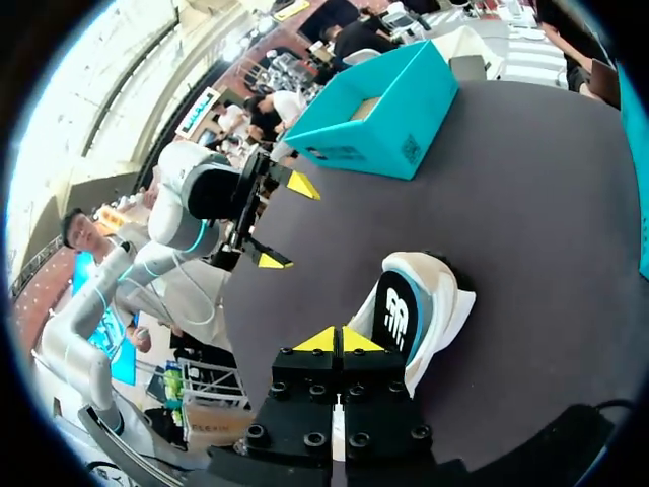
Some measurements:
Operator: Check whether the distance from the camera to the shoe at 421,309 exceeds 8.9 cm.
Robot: Yes.
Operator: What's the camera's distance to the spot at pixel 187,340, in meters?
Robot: About 1.625 m.
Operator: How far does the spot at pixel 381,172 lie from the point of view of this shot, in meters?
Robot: About 0.389 m.
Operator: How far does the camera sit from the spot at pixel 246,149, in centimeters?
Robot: About 236.3 cm.
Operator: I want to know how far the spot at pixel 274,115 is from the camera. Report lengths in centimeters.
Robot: About 190.3 cm.
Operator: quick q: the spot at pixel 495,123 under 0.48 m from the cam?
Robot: Yes.
